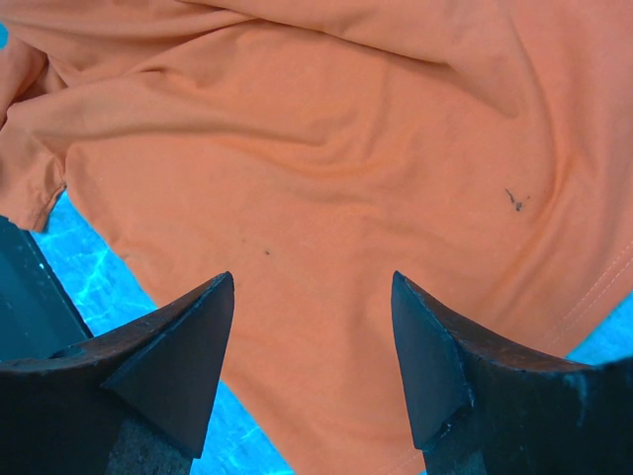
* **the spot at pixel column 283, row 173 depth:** 289 mm
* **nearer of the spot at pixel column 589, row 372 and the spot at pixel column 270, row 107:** the spot at pixel column 589, row 372
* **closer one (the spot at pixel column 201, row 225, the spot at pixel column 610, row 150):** the spot at pixel column 610, row 150
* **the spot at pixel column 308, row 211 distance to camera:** 285 mm
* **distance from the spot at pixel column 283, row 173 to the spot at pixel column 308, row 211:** 34 mm
